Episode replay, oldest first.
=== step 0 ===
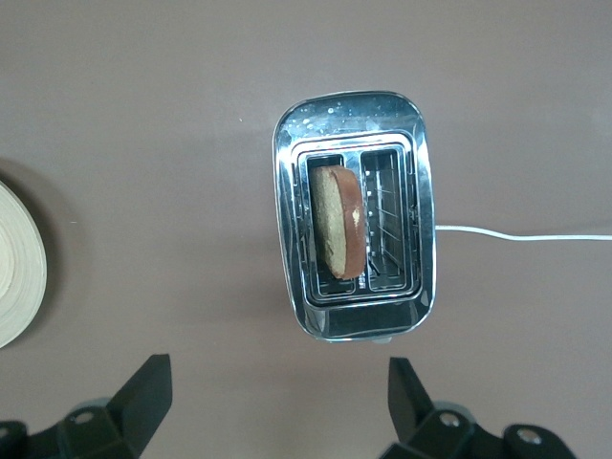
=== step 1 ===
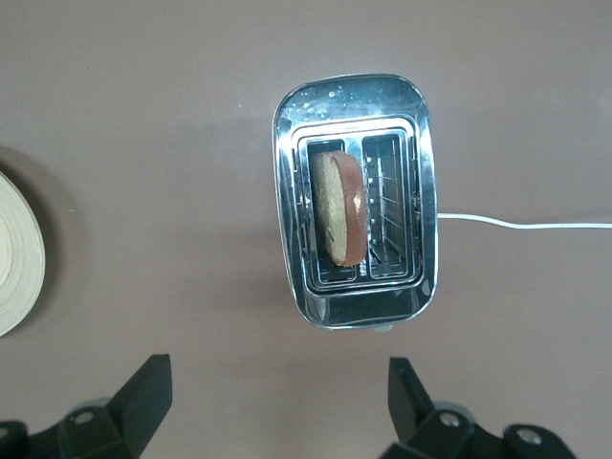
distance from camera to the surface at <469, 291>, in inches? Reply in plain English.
Roughly 22.3 inches.
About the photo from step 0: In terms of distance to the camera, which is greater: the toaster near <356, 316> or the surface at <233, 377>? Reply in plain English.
The surface at <233, 377> lies farther out.
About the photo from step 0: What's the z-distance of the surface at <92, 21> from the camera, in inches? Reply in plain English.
Its depth is about 19.9 inches.
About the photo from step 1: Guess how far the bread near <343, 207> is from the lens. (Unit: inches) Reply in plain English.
12.3 inches.
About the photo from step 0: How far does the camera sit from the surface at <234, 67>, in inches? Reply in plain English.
About 20.3 inches.
